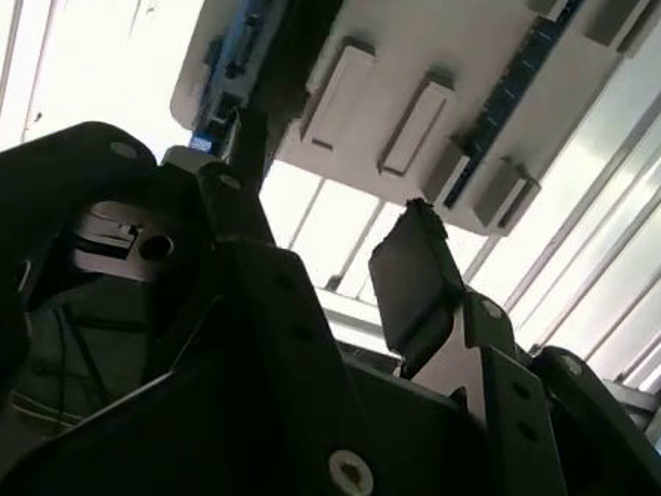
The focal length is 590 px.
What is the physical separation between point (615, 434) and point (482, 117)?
0.777 feet

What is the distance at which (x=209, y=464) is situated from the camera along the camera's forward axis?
68 millimetres

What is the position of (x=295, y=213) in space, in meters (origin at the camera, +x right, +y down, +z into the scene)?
(-0.022, -0.021, 0.355)

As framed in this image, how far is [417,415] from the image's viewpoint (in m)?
0.089

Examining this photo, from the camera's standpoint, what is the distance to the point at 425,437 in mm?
86

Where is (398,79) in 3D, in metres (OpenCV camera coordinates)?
(0.035, -0.088, 0.305)

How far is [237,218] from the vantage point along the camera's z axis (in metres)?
0.102

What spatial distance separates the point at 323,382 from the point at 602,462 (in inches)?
2.31

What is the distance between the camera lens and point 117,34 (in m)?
0.287

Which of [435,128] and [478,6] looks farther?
[435,128]

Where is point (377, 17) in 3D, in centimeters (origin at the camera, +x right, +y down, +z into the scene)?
(2.3, -11.4, 28.7)

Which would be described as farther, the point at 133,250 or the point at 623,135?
the point at 623,135

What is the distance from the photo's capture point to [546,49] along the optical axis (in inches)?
11.07

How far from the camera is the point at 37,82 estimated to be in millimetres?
297

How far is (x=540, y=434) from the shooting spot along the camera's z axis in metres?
0.089

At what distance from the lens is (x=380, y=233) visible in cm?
36.7

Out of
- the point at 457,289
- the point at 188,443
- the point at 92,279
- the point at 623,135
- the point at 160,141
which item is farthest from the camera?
the point at 623,135

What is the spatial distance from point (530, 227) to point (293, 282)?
0.314 metres

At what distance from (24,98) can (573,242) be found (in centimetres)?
33.8

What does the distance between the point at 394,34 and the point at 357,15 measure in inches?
0.84

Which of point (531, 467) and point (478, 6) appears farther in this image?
point (478, 6)

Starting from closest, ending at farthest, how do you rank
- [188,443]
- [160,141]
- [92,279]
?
[188,443] → [92,279] → [160,141]
